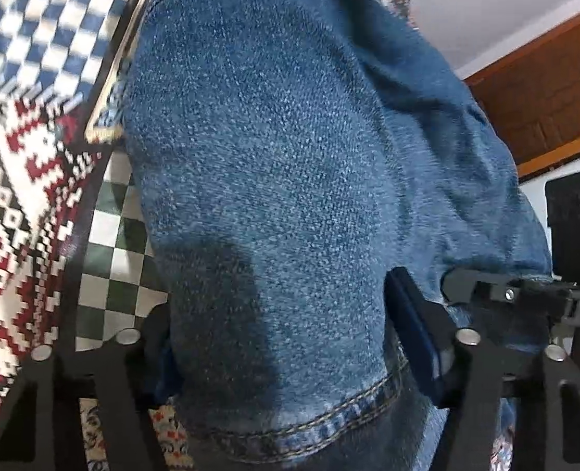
I want to know how far the point at column 499, row 96 is from the camera. Report lengths in centimetres. No need to be exact.
Answer: 165cm
Please tell me the depth of the point at column 519, row 12 as seen from the camera. Report lengths in centimetres. No need to be exact.
Answer: 123cm
closer to camera: the point at column 176, row 50 or the point at column 526, row 0?
Answer: the point at column 176, row 50
Depth reading at the point at column 252, row 440, in centimetres? No need to be exact.
Answer: 8cm
please estimate depth for the point at column 237, row 392
Report lengths in centimetres. No need to be exact.
Answer: 8cm
Find the depth of the point at column 278, row 366. Report lengths in centimetres. No need to be exact.
Answer: 8cm
